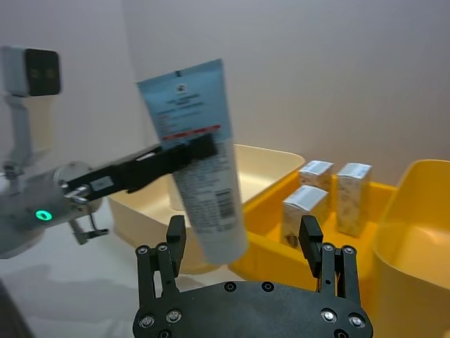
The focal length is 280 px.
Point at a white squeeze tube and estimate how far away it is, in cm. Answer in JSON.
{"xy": [185, 100], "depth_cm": 22.6}
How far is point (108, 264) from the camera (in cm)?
41.5
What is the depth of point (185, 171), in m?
0.231
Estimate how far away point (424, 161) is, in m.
0.408
